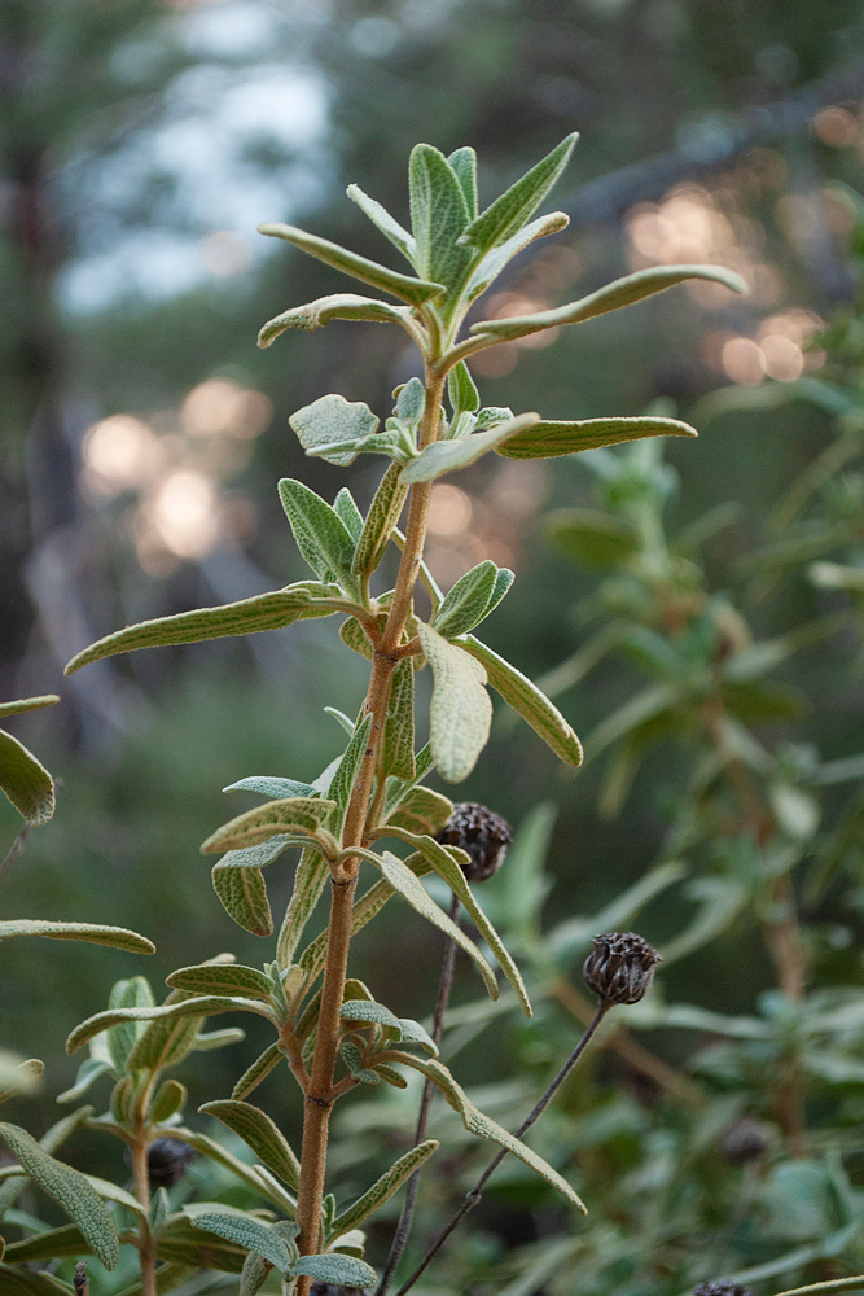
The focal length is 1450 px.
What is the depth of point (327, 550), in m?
0.274
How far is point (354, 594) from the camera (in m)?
0.270
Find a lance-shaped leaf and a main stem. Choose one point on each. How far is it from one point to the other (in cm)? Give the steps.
Lance-shaped leaf: pixel (609, 300), depth: about 23.0 cm
Main stem: pixel (350, 870), depth: about 26.6 cm
Gap across the image: about 10.5 cm
Depth gap = 26.6 - 23.0 = 3.6 cm
Total distance = sqrt(gap across the image^2 + depth gap^2) = sqrt(10.5^2 + 3.6^2) = 11.1 cm
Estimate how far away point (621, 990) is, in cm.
30.7
